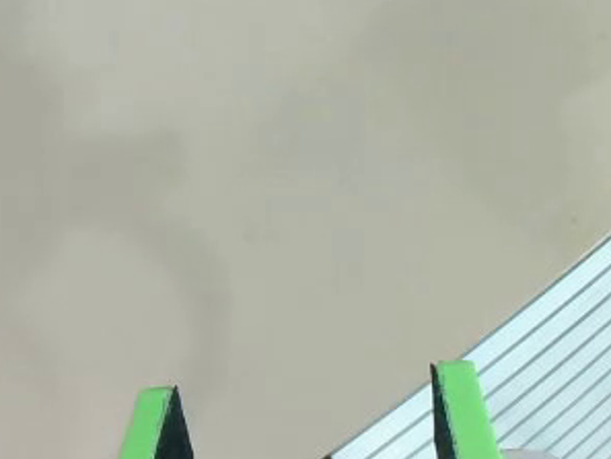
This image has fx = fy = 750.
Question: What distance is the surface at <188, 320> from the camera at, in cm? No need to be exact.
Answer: around 39 cm

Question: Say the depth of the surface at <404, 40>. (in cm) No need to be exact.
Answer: around 39 cm

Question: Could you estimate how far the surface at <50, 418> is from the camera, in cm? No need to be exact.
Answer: around 37 cm

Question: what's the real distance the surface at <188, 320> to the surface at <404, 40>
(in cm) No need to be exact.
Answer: around 19 cm

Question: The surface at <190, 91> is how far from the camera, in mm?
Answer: around 355 mm

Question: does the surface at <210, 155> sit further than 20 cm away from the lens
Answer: yep

